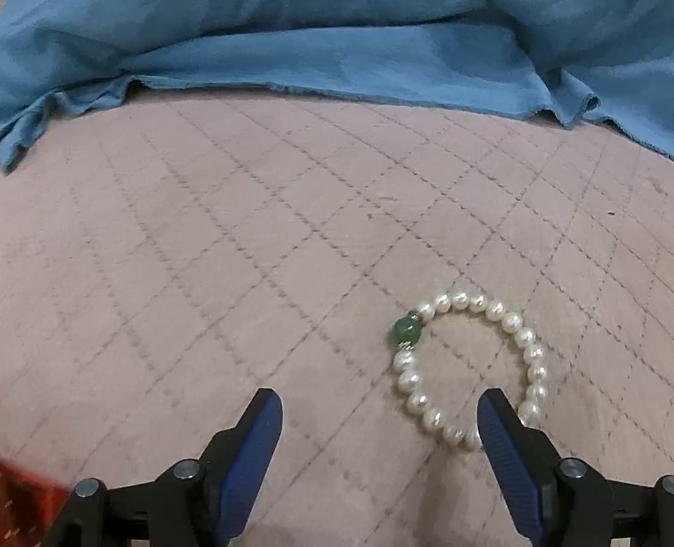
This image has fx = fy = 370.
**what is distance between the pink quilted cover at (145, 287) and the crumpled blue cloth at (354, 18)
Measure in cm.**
Approx. 25.9 centimetres

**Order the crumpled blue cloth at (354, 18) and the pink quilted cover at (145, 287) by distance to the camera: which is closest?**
The pink quilted cover

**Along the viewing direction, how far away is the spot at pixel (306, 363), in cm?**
Approx. 14.2 centimetres

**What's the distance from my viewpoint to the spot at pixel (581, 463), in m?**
Approx. 0.063 metres

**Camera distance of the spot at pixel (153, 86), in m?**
Approx. 0.265 metres

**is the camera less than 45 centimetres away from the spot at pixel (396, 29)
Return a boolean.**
True

